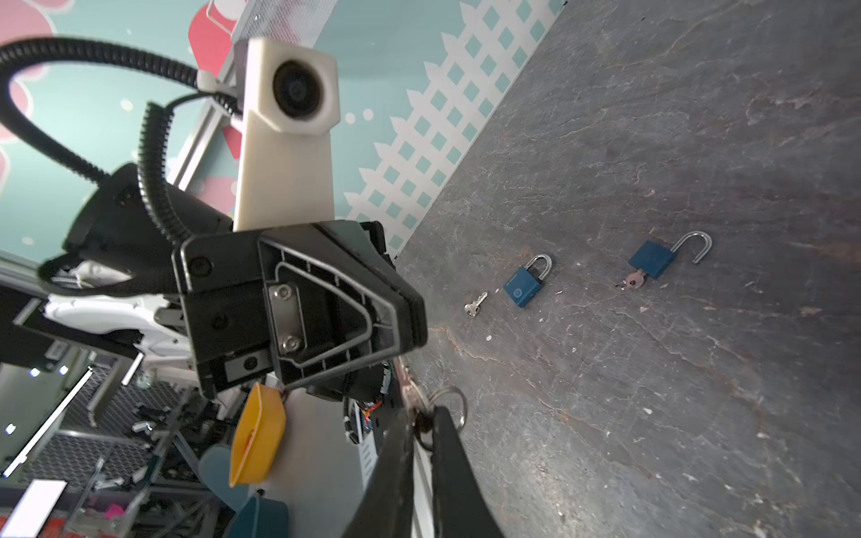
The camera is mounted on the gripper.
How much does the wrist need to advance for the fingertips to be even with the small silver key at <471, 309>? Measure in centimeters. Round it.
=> 28 cm.
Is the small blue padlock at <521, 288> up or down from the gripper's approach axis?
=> Down.
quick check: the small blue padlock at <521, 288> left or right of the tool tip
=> Right.
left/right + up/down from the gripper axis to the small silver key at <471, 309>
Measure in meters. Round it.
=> 0.07 m to the right, 0.16 m down.
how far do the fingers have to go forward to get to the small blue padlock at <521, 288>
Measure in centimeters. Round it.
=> 24 cm.
